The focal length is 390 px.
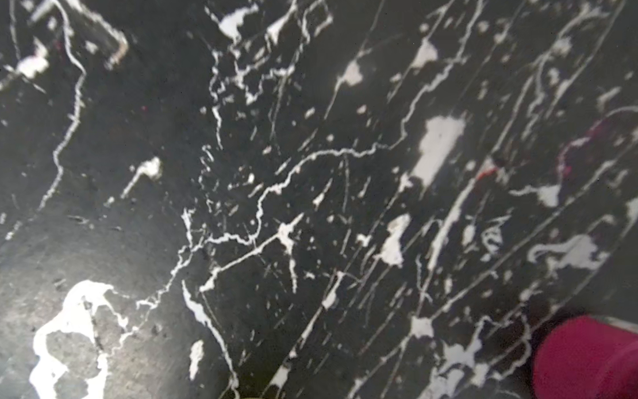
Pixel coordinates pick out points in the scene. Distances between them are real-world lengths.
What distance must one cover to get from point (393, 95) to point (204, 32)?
5.6 centimetres

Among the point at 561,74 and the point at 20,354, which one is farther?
the point at 561,74

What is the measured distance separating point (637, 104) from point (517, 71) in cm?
3.7

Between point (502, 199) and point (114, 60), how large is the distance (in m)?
0.118

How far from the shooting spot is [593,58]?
5.12 inches

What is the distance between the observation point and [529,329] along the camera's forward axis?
126 millimetres

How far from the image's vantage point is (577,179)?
0.424 ft

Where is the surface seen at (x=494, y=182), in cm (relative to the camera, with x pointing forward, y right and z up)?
(12.4, 5.0, 0.4)

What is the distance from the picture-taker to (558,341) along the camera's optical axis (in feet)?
0.398

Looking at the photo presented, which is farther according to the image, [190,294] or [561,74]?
[561,74]

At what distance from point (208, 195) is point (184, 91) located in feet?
0.092

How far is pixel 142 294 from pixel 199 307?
0.017 m

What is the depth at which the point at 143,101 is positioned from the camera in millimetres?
105

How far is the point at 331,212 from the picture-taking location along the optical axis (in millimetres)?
115

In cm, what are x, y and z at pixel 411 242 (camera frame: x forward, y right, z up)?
(11.9, 2.6, -1.2)

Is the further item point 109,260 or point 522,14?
point 522,14

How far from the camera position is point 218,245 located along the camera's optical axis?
10.9cm

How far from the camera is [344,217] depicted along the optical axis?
11.6cm

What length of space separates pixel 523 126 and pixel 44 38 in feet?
0.455

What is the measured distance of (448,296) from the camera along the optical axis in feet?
0.398

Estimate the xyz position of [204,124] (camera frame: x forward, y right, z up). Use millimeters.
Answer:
(108, -33, 20)
